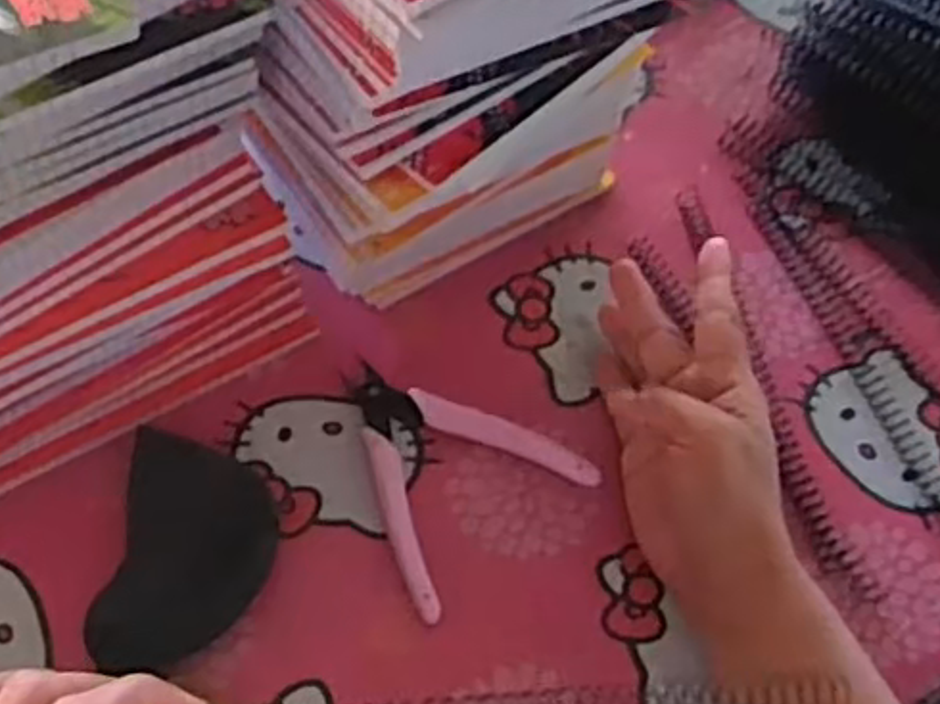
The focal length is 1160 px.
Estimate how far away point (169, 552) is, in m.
0.46
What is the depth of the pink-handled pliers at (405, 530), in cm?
51.7
